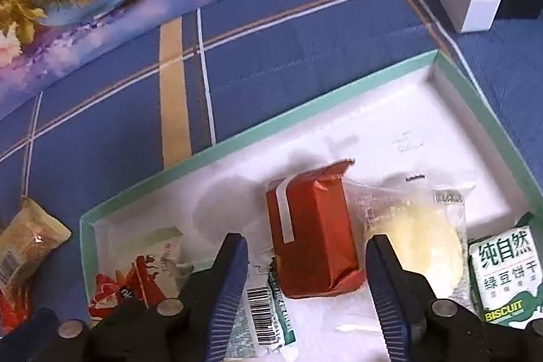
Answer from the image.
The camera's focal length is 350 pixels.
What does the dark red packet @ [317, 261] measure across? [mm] It measures about 46 mm.
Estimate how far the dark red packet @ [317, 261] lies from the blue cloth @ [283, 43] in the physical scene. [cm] About 19.0 cm, straight-line.
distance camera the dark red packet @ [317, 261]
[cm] Somewhere near 17.5 cm.
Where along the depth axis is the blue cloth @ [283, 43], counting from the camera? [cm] It's 28.8 cm away.
